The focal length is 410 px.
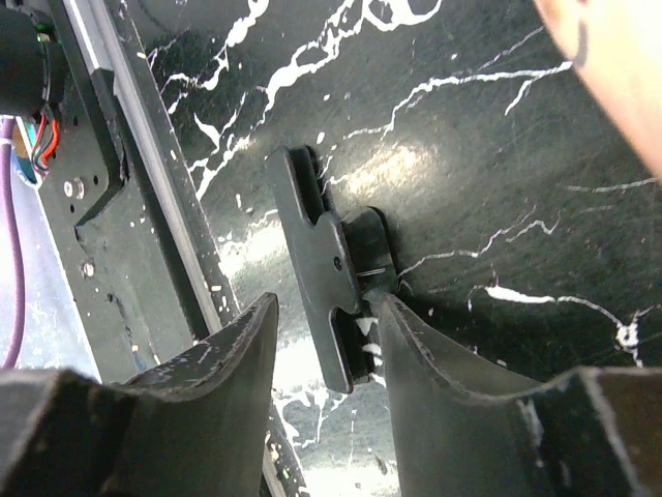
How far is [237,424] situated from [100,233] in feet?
0.76

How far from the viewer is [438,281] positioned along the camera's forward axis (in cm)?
14.1

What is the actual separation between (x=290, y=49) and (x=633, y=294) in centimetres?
14.6

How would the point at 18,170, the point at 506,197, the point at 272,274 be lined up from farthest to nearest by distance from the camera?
1. the point at 18,170
2. the point at 272,274
3. the point at 506,197

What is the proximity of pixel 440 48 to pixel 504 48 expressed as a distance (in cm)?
2.0

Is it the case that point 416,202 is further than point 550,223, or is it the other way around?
point 416,202

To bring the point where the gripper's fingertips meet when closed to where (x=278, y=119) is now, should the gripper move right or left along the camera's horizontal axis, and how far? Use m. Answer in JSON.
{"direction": "left", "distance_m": 0.022}

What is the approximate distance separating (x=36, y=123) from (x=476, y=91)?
0.29 metres

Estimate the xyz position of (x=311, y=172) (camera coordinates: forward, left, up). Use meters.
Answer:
(0.161, 0.009, 0.032)

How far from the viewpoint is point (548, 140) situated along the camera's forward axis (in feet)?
0.38

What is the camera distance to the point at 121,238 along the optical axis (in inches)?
9.92

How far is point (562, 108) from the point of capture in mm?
113

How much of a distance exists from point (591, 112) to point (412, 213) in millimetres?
60

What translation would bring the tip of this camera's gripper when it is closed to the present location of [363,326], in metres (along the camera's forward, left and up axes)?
(0.012, -0.013, -0.010)

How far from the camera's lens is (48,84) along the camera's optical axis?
245 millimetres

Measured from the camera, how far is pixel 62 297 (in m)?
0.31

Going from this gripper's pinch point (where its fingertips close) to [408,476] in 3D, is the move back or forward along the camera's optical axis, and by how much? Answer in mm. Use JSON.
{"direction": "back", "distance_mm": 53}

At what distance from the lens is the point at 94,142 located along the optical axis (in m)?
0.24

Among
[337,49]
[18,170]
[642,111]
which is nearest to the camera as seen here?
[642,111]

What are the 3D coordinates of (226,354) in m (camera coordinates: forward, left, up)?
(0.090, 0.024, -0.023)

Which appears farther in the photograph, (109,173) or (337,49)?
(109,173)

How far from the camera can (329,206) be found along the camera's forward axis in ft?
0.53

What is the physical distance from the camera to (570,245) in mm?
116

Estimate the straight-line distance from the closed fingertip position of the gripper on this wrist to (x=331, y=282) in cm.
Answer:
0.9

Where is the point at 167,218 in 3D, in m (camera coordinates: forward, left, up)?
(0.235, 0.098, 0.020)

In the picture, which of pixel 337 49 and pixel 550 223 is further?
pixel 337 49

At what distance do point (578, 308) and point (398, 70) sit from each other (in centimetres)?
9.5
